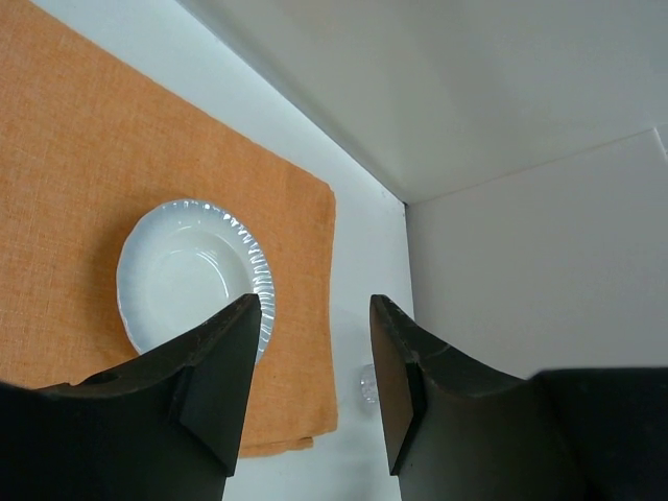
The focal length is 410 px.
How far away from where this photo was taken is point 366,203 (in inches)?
31.97

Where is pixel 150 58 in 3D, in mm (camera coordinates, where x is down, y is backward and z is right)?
(-215, -441, -203)

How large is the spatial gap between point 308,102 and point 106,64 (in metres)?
0.377

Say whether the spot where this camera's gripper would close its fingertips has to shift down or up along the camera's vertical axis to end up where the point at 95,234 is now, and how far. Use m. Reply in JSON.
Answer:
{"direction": "up", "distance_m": 0.035}

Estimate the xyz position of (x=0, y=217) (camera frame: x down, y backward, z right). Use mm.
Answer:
(-28, -290, -241)

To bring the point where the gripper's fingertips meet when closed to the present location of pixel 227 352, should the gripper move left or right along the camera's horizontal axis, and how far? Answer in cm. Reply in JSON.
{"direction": "left", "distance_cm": 2.1}

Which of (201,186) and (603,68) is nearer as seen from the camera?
(201,186)

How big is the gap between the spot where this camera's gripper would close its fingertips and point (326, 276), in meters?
0.450

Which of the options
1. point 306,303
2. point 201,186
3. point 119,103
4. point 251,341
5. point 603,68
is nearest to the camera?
point 251,341

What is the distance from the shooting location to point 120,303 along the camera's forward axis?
0.314m

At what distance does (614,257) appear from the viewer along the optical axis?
2.451ft

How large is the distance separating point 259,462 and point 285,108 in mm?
502

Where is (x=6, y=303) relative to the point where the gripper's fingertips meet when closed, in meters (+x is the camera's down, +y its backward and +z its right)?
(0.017, -0.134, -0.226)

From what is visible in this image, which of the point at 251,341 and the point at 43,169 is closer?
the point at 251,341

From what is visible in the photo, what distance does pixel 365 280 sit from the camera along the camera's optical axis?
73.2cm

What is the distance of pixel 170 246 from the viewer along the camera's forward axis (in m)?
0.381

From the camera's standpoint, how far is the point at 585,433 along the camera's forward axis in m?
0.033

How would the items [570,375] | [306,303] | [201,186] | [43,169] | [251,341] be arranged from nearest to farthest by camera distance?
[570,375] → [251,341] → [43,169] → [201,186] → [306,303]

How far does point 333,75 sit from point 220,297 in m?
0.414

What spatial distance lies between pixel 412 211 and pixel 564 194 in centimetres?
34.5

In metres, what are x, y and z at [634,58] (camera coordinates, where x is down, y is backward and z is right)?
(-0.300, -0.615, 0.452)

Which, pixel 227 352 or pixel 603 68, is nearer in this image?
pixel 227 352

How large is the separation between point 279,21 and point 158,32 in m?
0.174

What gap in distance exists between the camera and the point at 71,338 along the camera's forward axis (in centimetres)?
31.2

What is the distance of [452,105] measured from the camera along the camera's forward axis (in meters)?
0.711

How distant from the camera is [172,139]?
1.411 feet

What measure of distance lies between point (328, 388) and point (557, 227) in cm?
58.5
